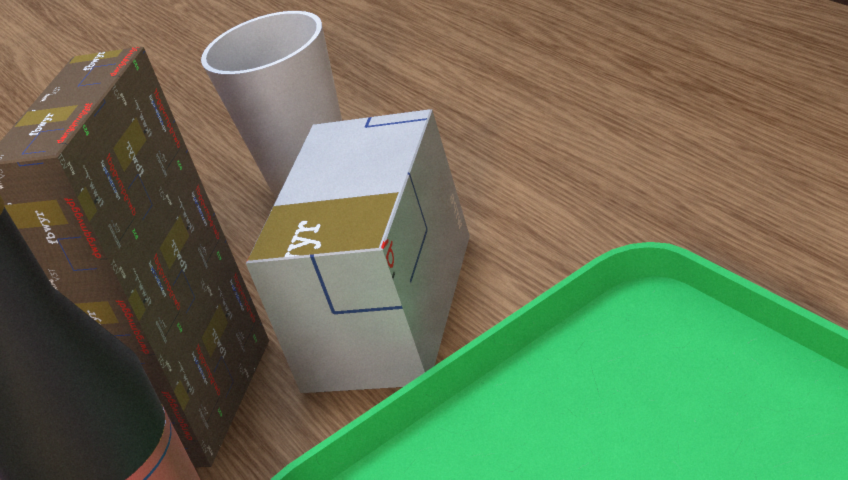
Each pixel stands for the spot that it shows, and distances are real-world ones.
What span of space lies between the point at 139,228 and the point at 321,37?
0.710 feet

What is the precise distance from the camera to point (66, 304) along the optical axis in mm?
426

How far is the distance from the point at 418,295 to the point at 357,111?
0.910ft

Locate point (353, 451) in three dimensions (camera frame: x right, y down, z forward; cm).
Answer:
(-3.2, 9.5, 57.6)

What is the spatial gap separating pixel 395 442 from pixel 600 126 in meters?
0.268

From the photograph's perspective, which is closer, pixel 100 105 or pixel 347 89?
pixel 100 105

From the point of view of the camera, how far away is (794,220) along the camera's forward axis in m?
0.643

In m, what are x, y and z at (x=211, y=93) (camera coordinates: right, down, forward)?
(-0.156, -0.107, 0.942)

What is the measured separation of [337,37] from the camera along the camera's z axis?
0.965 m

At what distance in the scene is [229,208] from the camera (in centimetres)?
80.0

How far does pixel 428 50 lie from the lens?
90.7 centimetres

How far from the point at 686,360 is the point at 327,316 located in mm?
165

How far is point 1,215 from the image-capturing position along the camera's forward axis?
40.1cm

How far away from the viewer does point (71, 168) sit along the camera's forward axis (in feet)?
1.698

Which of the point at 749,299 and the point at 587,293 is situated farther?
the point at 587,293

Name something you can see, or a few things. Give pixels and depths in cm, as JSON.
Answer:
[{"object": "box", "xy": [362, 253], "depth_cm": 57.1}]

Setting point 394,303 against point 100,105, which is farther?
point 394,303

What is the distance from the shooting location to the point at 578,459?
545mm
